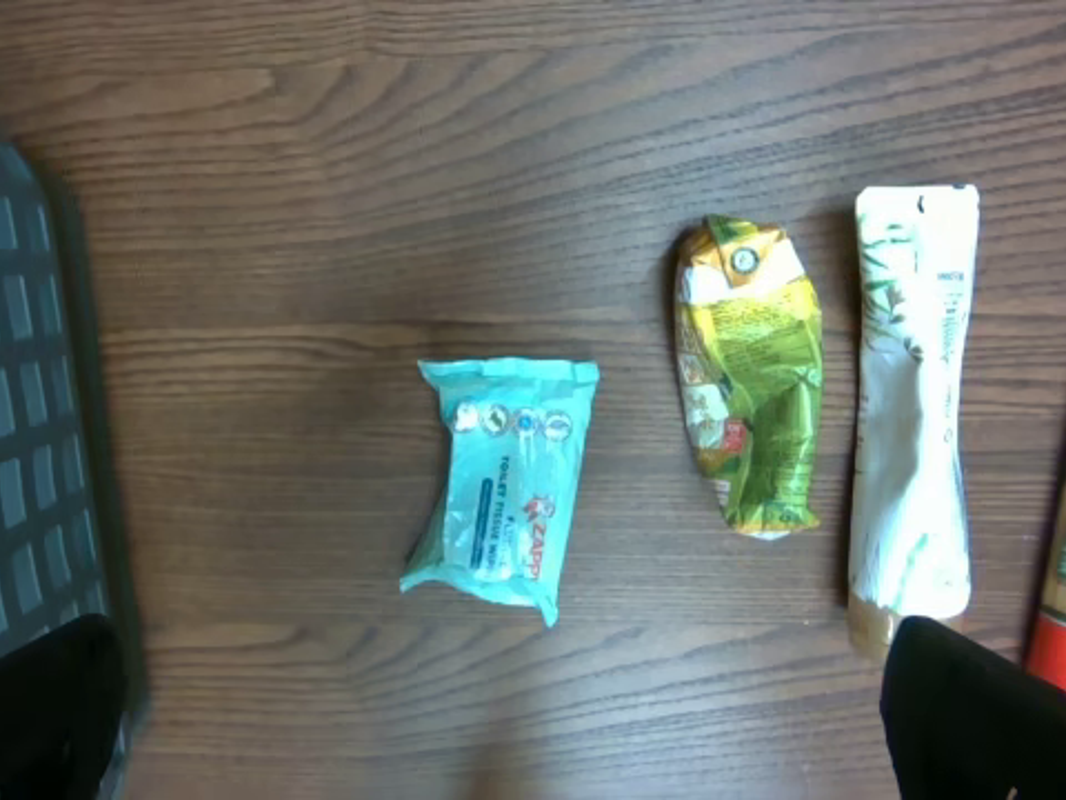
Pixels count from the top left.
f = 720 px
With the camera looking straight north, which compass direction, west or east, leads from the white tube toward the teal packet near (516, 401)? west
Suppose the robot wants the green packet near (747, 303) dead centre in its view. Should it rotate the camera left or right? right
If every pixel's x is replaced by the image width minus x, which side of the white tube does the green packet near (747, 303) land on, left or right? right
